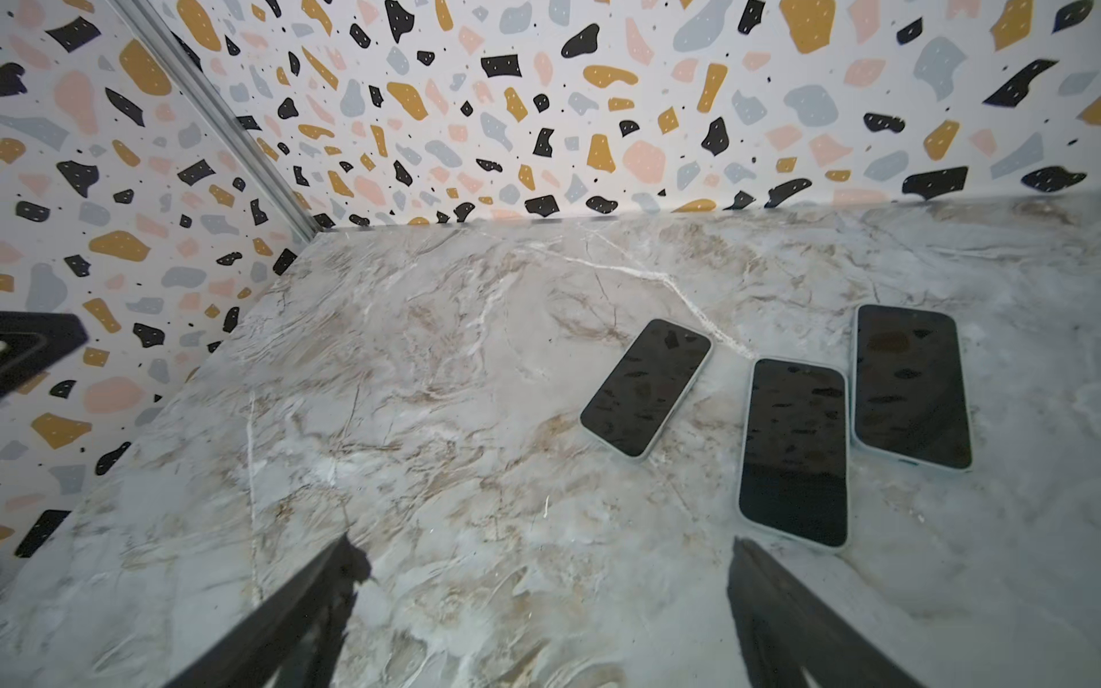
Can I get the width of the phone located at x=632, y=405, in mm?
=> about 70 millimeters
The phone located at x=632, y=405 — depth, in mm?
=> about 375 millimeters
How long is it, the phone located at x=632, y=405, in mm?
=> about 145 millimeters
